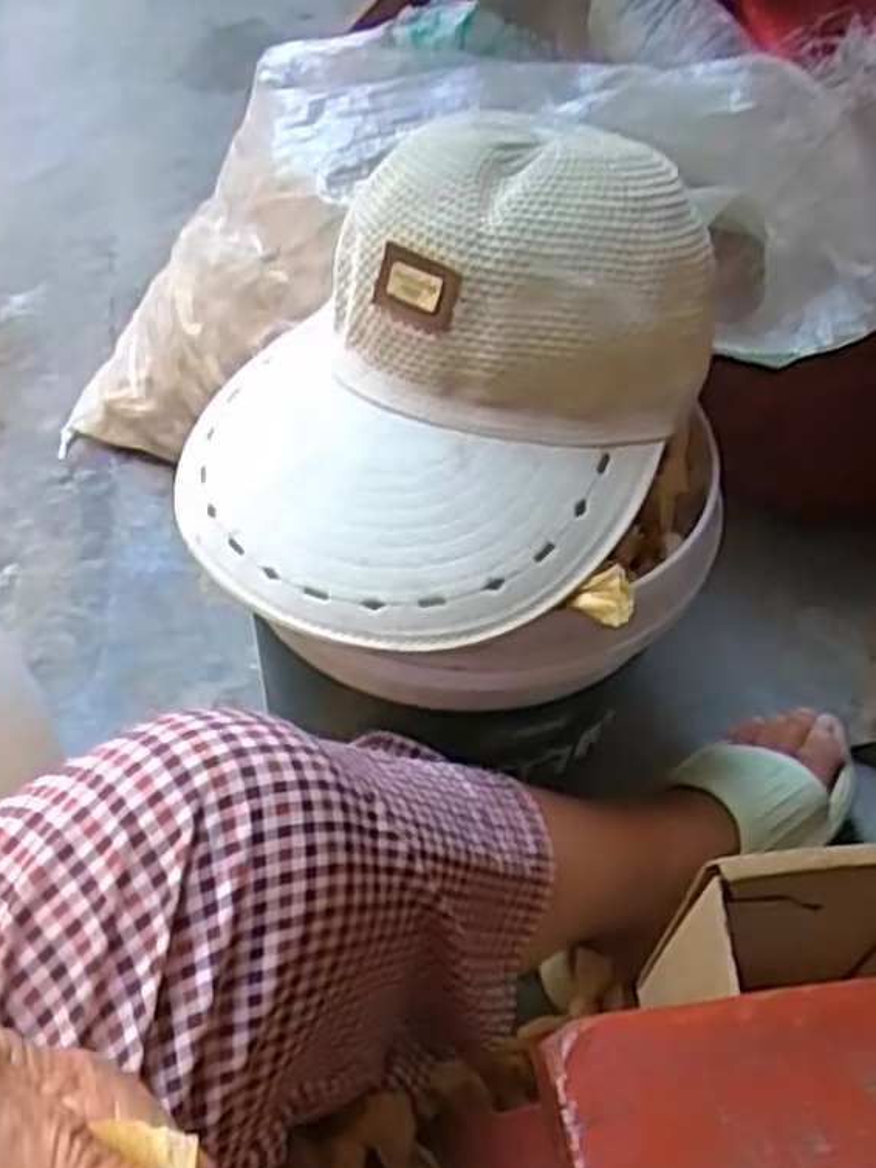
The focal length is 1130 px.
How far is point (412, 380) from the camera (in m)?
0.463
